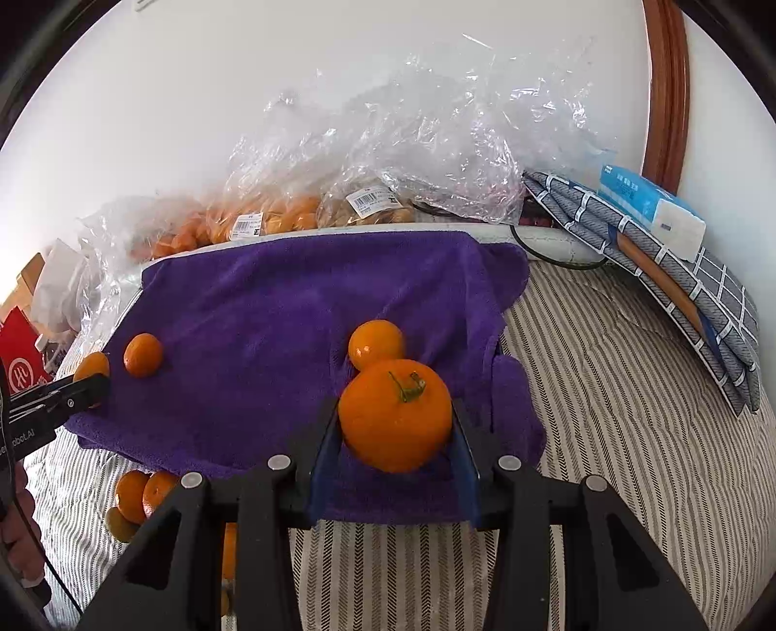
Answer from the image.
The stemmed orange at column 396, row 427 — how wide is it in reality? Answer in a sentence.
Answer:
The true width of the stemmed orange at column 396, row 427 is 4.2 centimetres.
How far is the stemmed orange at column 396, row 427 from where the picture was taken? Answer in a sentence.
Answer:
As far as I can tell, the stemmed orange at column 396, row 427 is 9.5 centimetres from the camera.
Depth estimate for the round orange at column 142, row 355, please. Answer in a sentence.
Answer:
Measured from the camera, the round orange at column 142, row 355 is 18.3 centimetres away.
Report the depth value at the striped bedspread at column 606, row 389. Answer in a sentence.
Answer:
The striped bedspread lies at roughly 16.5 centimetres from the camera.
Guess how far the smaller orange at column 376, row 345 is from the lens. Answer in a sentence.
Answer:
Measured from the camera, the smaller orange at column 376, row 345 is 17.0 centimetres away.
